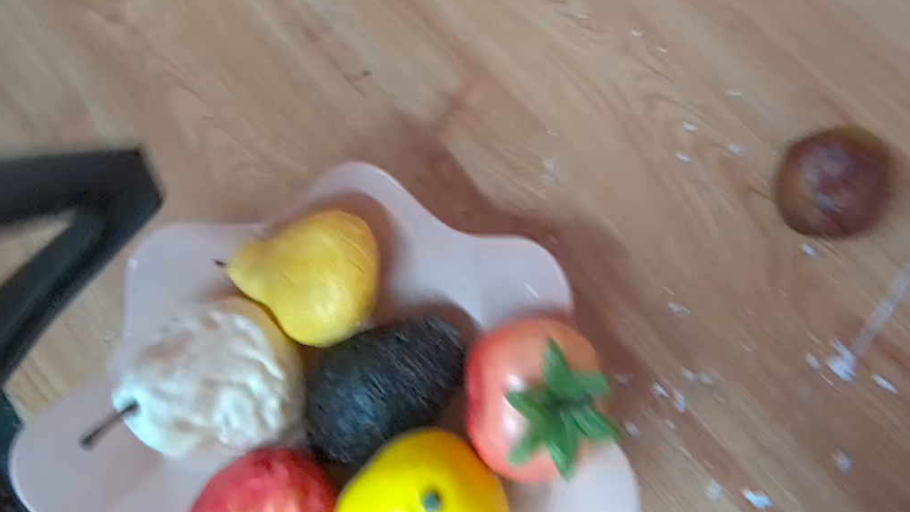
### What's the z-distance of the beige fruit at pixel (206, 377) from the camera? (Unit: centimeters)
around 23.1 centimeters

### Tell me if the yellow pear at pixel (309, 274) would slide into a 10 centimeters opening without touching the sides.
yes

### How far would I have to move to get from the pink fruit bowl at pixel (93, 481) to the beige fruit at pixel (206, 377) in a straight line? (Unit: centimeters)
around 9.1 centimeters

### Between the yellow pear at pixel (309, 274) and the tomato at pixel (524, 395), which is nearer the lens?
the tomato

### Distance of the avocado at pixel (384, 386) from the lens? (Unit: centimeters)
around 25.4 centimeters

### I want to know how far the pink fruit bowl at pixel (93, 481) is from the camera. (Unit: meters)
around 0.268 meters

